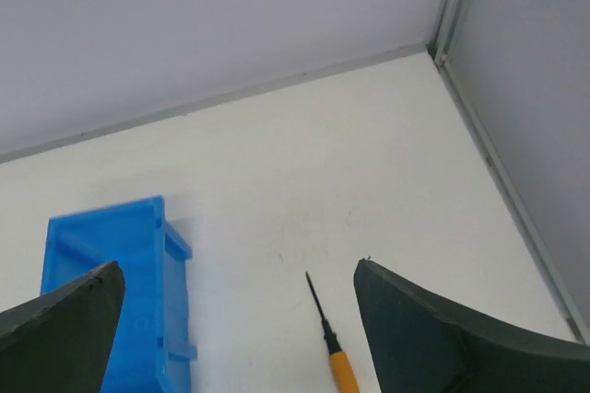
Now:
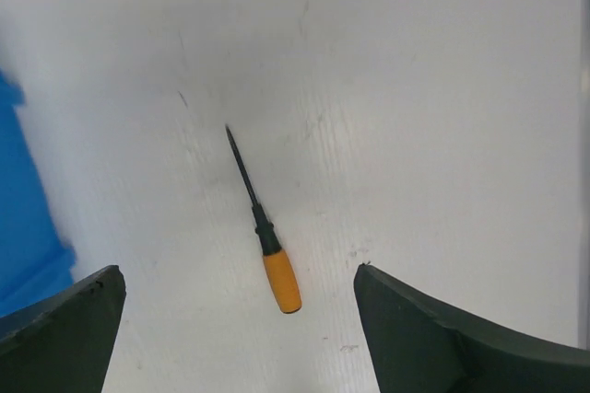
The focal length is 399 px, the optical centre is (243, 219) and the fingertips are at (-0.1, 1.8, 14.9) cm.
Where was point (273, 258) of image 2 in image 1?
[336, 355]
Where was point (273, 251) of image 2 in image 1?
[336, 351]
